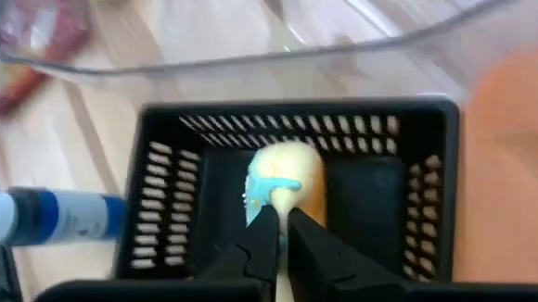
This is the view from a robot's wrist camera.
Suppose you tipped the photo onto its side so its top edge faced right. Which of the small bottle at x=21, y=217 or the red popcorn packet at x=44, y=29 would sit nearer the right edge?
the red popcorn packet
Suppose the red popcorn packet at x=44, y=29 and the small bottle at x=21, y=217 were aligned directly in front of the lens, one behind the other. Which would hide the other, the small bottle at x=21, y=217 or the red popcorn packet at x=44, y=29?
the small bottle
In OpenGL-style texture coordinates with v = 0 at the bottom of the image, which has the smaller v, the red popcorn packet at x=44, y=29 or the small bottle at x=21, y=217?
the small bottle
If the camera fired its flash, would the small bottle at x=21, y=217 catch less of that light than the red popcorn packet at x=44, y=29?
no
